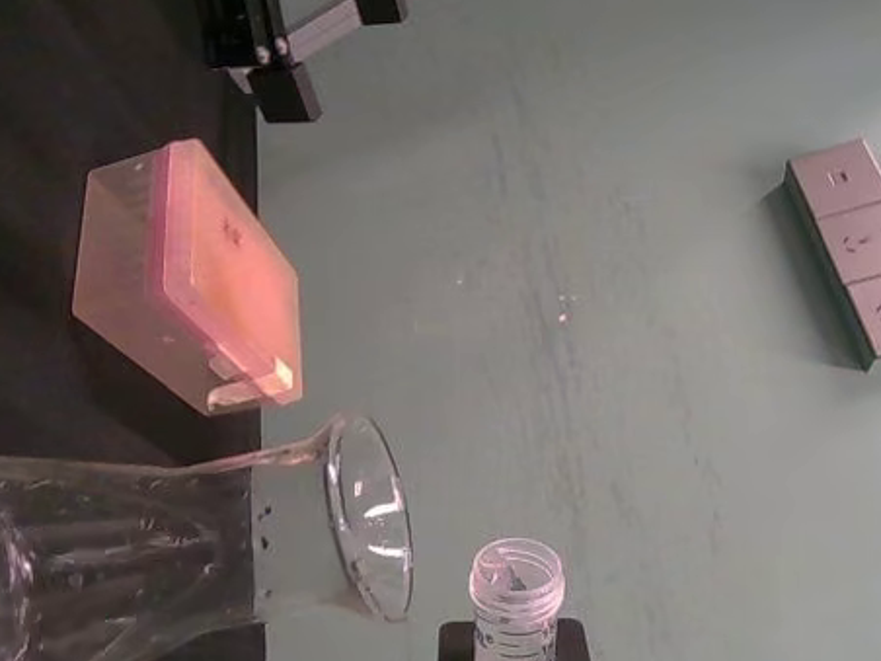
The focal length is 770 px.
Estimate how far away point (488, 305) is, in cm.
91.3
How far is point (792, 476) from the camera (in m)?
0.759
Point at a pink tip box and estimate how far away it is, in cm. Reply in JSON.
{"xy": [188, 285], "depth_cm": 31.7}
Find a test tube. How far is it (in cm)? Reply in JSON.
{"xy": [515, 574], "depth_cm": 14.8}
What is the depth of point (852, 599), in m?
0.702
